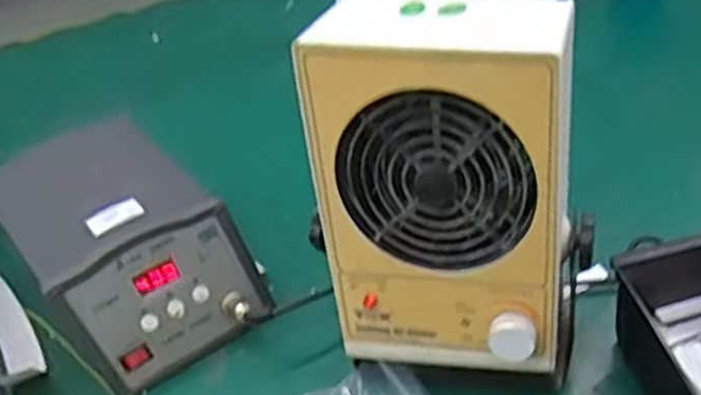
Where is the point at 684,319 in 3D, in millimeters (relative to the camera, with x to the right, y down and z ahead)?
(239, 87, 513)

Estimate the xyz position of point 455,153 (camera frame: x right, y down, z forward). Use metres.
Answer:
(0.058, -0.024, 0.423)

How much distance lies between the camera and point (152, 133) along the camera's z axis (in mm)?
900

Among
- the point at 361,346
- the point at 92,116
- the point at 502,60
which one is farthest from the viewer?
the point at 92,116

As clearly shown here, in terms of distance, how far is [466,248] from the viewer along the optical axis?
1.470 ft

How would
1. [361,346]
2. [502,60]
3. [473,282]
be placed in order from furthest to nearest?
[361,346], [473,282], [502,60]

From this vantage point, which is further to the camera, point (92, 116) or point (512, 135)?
point (92, 116)

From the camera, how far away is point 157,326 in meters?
0.580

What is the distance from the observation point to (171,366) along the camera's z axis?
59.2cm

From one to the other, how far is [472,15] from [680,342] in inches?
10.30

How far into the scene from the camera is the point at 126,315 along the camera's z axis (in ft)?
1.865

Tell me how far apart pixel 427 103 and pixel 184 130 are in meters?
0.538

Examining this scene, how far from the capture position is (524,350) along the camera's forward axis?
0.450 meters

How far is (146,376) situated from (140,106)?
410mm

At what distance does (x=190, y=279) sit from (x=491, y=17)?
11.56 inches

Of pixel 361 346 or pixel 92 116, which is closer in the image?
pixel 361 346

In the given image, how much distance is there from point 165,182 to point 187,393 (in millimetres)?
155

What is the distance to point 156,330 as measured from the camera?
0.580 meters

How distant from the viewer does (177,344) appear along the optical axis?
591 millimetres

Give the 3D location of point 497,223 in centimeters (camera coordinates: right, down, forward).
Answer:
(8.4, 1.4, 43.4)

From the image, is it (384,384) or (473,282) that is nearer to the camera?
(473,282)

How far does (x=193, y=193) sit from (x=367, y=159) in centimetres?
19.8

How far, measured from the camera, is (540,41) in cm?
38.6
